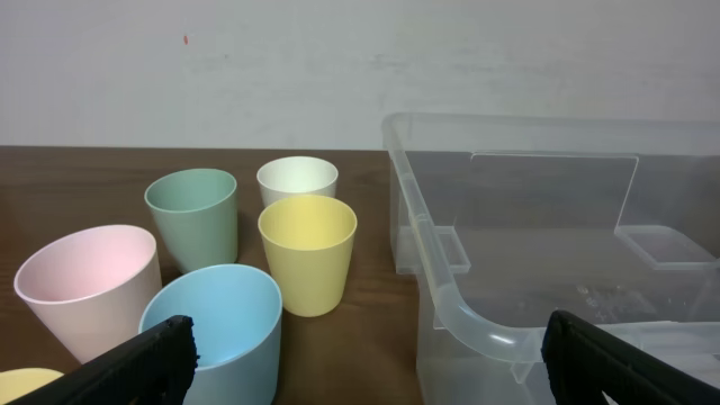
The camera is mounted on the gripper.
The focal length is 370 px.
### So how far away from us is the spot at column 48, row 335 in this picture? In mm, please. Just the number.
281

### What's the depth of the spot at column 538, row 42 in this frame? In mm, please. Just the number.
531

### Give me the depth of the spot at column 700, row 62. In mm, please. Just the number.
558

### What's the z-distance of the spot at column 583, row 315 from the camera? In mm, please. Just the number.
321

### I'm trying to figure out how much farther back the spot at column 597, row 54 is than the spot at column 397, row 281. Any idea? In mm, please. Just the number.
190

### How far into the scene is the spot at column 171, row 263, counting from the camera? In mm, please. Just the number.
355

